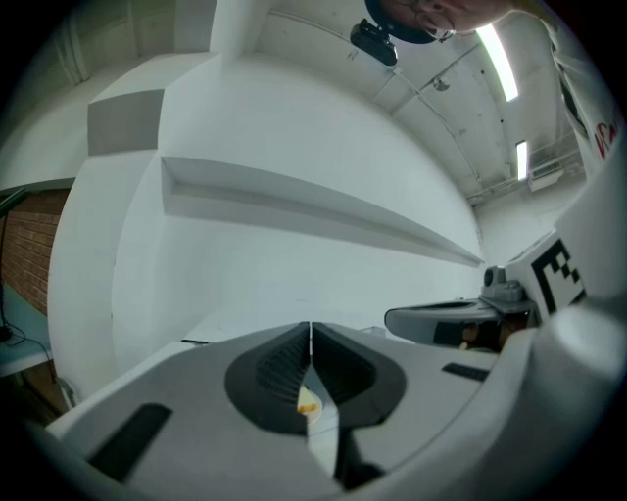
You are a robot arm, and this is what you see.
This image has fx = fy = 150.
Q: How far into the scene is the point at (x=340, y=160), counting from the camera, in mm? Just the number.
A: 628
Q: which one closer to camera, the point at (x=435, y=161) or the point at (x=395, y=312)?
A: point at (x=395, y=312)
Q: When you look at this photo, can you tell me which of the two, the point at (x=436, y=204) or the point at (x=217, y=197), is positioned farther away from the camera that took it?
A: point at (x=436, y=204)
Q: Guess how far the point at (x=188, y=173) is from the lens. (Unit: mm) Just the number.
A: 422
